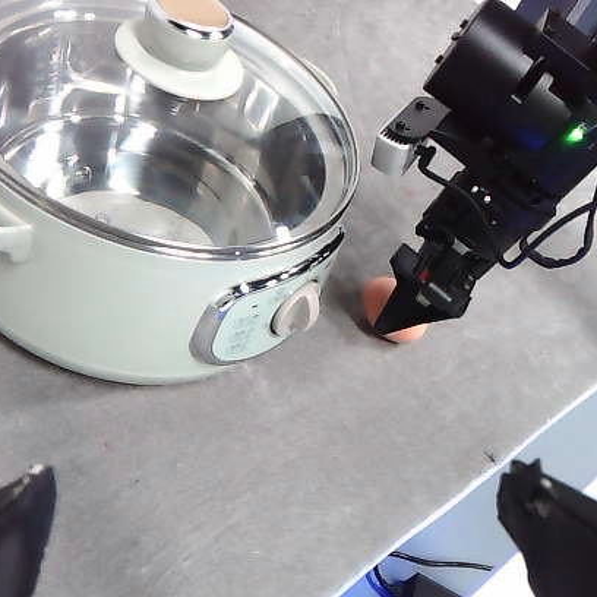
Turned upside down by a half turn, would the image show the lid in its right half?
A. no
B. yes
=> B
An arm moving in from the image's right side grabs the first object it reaches horizontally. Which is it, the lid or the egg @ (379, 288)?
A. the egg
B. the lid
=> A
Splitting the image down the middle and listing items per half, on which half's list, left or right, does the pot @ (142, 167) not appear?
A. right
B. left
=> A
If the gripper slid straight sideways into the egg @ (379, 288), which side of the egg @ (379, 288), as the camera sees it, would take the hit, left or right?
A. right
B. left
=> B
